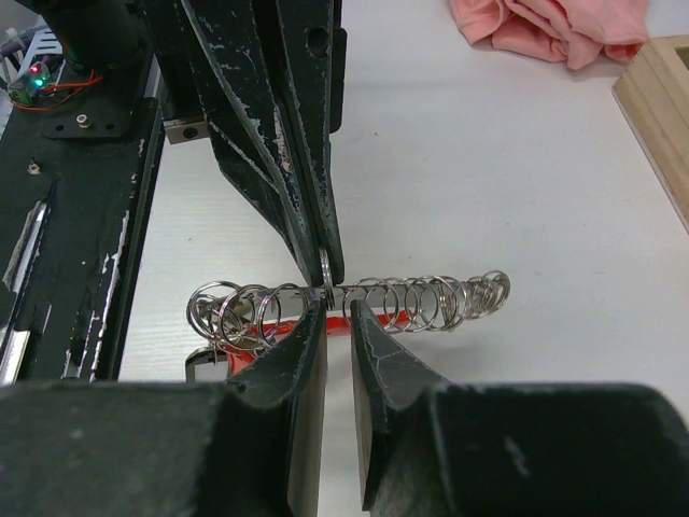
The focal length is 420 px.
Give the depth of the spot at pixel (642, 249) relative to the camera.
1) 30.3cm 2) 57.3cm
1)
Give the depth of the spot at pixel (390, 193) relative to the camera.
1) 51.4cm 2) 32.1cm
2)
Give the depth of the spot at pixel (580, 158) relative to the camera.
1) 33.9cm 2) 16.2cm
1)
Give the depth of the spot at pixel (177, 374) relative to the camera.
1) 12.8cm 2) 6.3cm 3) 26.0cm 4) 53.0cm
3)
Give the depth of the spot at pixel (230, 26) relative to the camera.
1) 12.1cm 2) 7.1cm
1)
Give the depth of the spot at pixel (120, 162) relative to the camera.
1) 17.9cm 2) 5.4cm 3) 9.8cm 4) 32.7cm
4)
